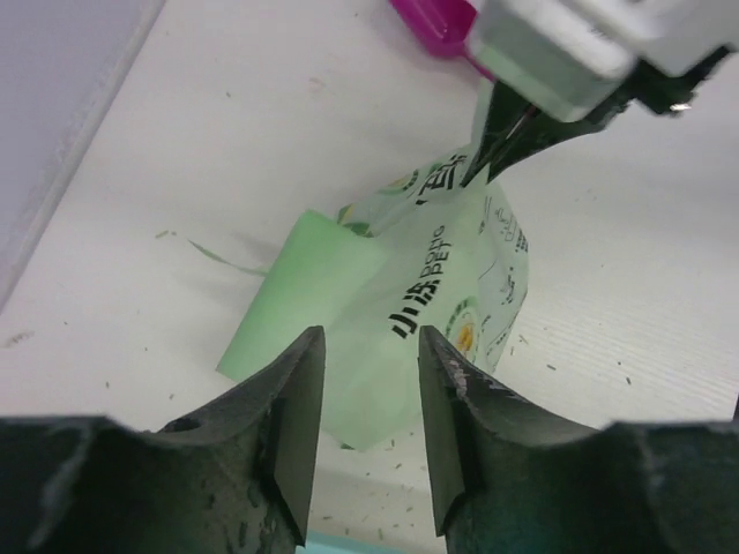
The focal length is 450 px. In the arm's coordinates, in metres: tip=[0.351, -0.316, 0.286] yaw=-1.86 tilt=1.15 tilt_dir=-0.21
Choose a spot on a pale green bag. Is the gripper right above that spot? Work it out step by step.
Pale green bag: pixel (430, 251)
Where the gripper would land: (393, 351)
Offset right in the picture ~ 0.018 m
Offset up in the picture ~ 0.053 m
Picture right, in the arm's axes = (cos(yaw), sin(yaw)) = (cos(-1.86), sin(-1.86)) = (-0.285, -0.958)
Picture up, in the arm's axes = (-sin(yaw), cos(yaw)) = (0.958, -0.285)
Move = offset right * picture right + offset up * picture up = 0.018 * (-0.285, -0.958) + 0.053 * (0.958, -0.285) = (0.046, -0.032) m
Goal = tip + move = (0.351, -0.316) + (0.046, -0.032) = (0.397, -0.348) m
Length of the move = sqrt(0.046**2 + (-0.032)**2) = 0.056 m
Lined up (within 0.02 m)? 0.056 >= 0.02, so no
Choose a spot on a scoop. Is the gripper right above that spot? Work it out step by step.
Scoop: pixel (440, 23)
Where the gripper would land: (393, 351)
Offset right in the picture ~ 0.030 m
Offset up in the picture ~ 0.335 m
Picture right, in the arm's axes = (cos(yaw), sin(yaw)) = (cos(-1.86), sin(-1.86)) = (-0.285, -0.958)
Picture up, in the arm's axes = (-sin(yaw), cos(yaw)) = (0.958, -0.285)
Move = offset right * picture right + offset up * picture up = 0.030 * (-0.285, -0.958) + 0.335 * (0.958, -0.285) = (0.312, -0.124) m
Goal = tip + move = (0.351, -0.316) + (0.312, -0.124) = (0.663, -0.440) m
Length of the move = sqrt(0.312**2 + (-0.124)**2) = 0.336 m
Lined up (within 0.02 m)? 0.336 >= 0.02, so no
